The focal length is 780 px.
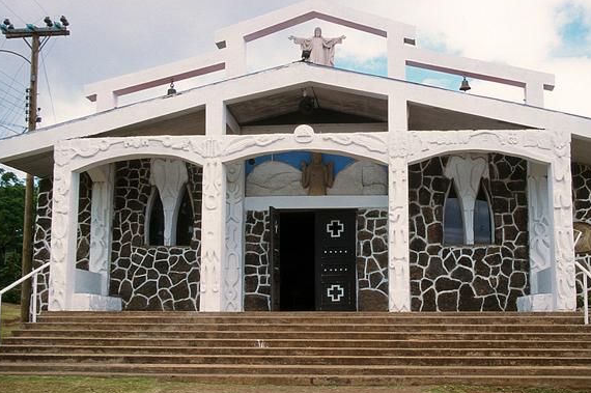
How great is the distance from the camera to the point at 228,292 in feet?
51.5

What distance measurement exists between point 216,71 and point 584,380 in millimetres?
9614

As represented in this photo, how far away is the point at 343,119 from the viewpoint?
16517 mm

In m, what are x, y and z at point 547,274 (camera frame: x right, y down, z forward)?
(4.47, 1.38, 13.69)

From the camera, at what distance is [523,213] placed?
15.8 m

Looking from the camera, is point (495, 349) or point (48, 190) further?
point (48, 190)

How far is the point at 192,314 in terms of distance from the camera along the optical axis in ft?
40.6

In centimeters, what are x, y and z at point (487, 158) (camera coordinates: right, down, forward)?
(396, -79, 1597)

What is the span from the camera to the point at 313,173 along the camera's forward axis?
53.9 ft

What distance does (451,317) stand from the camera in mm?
11780

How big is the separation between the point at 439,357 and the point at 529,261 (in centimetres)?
557

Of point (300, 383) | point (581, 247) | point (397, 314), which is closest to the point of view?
point (300, 383)

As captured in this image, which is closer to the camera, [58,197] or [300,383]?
[300,383]

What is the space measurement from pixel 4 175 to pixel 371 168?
35273 millimetres

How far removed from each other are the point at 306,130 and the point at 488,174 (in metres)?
4.46

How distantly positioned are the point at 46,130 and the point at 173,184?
10.0 feet

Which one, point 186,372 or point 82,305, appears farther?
point 82,305

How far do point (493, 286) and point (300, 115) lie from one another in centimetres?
535

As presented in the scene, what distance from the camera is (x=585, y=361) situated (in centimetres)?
1057

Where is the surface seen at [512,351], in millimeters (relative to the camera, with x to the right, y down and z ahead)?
(3029, 2154, 10792)

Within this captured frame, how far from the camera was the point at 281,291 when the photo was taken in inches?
842

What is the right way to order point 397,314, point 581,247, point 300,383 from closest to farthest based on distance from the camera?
point 300,383 < point 397,314 < point 581,247

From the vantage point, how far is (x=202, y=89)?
14.4 meters
